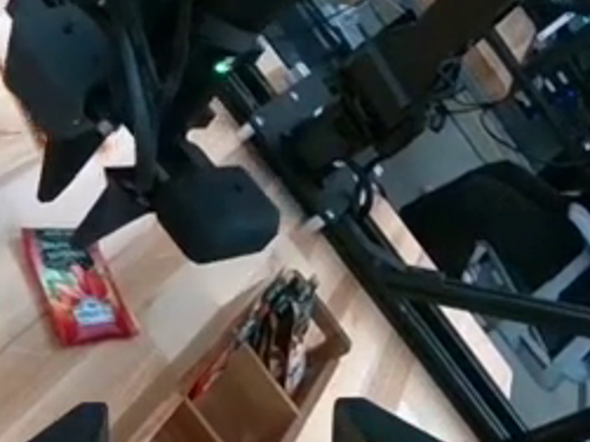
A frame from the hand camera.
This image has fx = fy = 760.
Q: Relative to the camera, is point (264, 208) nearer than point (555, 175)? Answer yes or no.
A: yes
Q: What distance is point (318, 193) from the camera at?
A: about 73.0 cm
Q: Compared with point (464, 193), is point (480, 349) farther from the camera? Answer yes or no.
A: no
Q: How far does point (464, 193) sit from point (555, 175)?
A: about 21.4 cm
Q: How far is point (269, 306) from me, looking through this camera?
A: about 47.6 cm
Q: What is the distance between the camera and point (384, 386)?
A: about 68.1 cm
